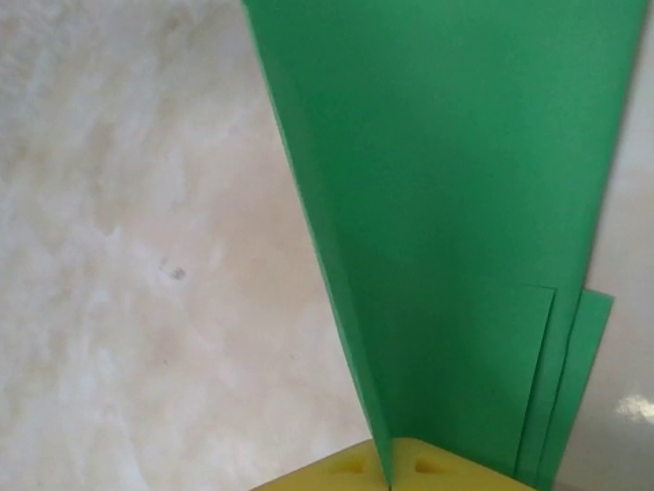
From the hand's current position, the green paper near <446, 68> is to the right.
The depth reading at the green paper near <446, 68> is 0.12 m.
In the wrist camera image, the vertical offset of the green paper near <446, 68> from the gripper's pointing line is 0.06 m up.
